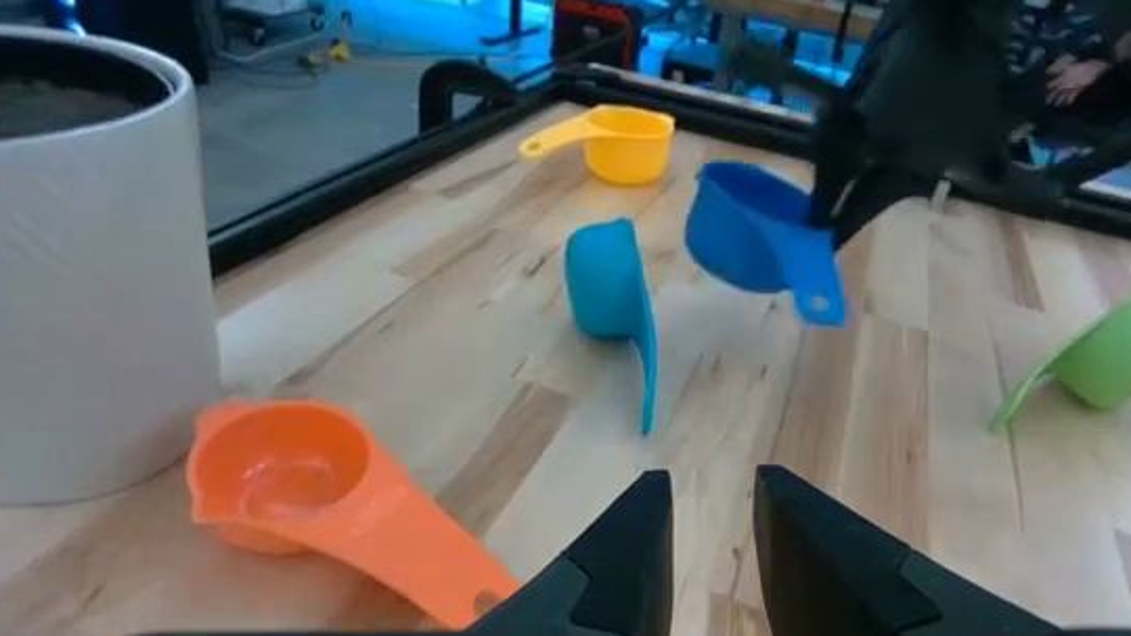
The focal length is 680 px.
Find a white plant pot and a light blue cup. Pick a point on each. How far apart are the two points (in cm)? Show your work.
White plant pot: at (76, 268), depth ≈ 21.1 cm
Light blue cup: at (608, 279), depth ≈ 35.6 cm
Difference across the image ≈ 16.0 cm
Depth difference = 35.6 - 21.1 = 14.5 cm
Straight-line distance = sqrt(difference across the image^2 + depth difference^2) = sqrt(16.0^2 + 14.5^2) = 21.6 cm
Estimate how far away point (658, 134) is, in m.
0.57
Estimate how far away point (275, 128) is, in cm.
271.8
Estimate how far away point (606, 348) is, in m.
0.39
